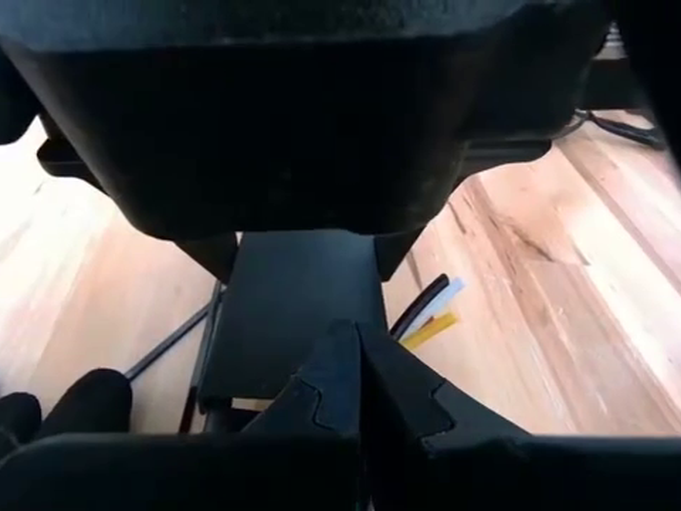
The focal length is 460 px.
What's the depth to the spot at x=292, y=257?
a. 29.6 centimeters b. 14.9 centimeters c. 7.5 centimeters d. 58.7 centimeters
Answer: b.
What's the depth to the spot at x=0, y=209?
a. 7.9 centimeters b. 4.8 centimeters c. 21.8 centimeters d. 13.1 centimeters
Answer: c.
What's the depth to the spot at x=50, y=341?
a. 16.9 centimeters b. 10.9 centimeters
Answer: a.
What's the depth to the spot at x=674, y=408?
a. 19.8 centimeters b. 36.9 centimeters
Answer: a.
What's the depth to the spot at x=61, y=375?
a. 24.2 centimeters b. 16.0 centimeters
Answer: b.
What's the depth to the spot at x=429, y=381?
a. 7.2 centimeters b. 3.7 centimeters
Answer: a.
